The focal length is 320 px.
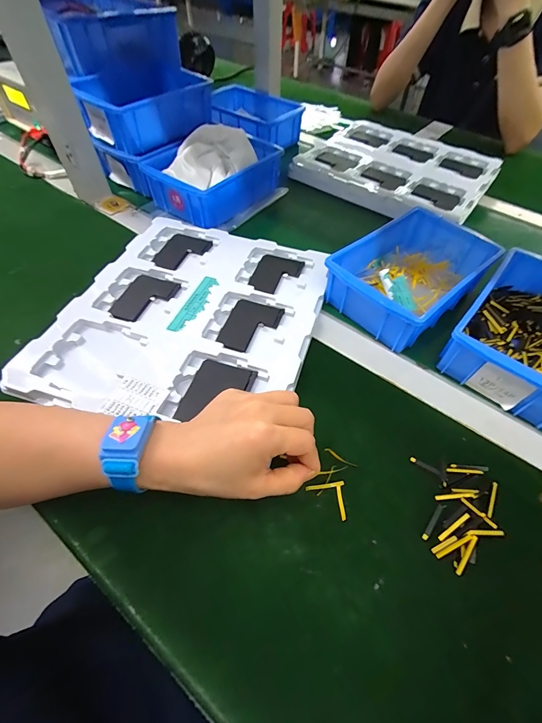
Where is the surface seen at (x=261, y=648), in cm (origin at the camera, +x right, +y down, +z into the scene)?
(-0.6, 19.6, 21.5)

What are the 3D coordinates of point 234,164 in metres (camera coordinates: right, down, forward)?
(-0.057, -0.305, 0.518)

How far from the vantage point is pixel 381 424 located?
0.320m

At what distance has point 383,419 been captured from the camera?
323 mm

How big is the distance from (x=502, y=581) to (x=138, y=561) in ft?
0.920

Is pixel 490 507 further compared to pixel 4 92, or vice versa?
pixel 4 92

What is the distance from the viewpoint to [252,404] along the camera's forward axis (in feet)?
0.796

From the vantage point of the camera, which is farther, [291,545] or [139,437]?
[291,545]

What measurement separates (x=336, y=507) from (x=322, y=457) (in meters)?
0.045

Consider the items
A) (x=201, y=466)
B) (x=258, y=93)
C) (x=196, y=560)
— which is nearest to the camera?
(x=201, y=466)

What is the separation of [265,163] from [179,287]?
0.270 meters

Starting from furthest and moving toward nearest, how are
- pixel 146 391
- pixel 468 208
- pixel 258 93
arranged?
pixel 258 93
pixel 468 208
pixel 146 391

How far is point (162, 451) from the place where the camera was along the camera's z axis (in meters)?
0.233

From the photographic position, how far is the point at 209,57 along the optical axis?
711 mm

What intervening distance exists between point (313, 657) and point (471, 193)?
2.227ft

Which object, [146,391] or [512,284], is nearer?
[146,391]

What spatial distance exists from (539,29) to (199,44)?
69.2 cm

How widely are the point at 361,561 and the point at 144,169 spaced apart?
57.5 cm

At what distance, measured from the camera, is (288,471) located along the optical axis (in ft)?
0.810

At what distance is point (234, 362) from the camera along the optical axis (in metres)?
0.356

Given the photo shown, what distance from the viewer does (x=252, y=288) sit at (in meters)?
0.419

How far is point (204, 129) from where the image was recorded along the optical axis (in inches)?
21.07

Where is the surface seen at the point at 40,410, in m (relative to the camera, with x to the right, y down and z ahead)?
(-0.183, 0.039, 0.264)
